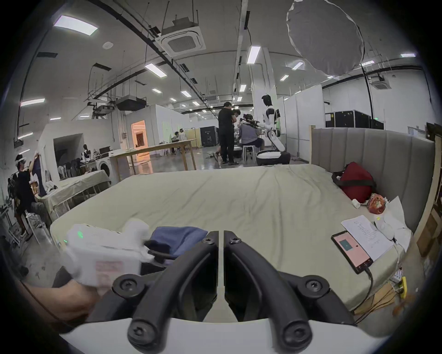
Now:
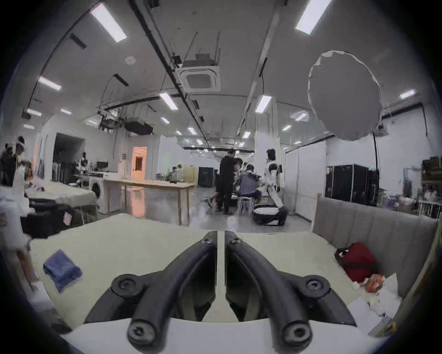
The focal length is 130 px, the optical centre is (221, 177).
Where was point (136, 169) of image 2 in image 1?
[138, 145]
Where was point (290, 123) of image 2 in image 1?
[287, 72]
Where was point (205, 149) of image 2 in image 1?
[203, 110]
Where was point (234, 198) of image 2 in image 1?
[238, 149]
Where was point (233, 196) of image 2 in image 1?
[236, 147]
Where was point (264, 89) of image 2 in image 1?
[251, 40]
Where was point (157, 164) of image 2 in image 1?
[158, 134]
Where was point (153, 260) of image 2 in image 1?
[162, 195]
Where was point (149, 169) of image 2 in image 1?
[151, 141]
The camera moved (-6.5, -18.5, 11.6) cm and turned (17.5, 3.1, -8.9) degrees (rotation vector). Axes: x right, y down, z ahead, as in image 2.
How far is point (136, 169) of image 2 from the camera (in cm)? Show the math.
Same point in image 1: (138, 145)
Lens distortion: too large to triangulate
Estimated depth ≈ 676.3 cm
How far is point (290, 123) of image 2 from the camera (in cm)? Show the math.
Same point in image 1: (287, 72)
Lens distortion: too large to triangulate
Estimated depth ≈ 736.9 cm
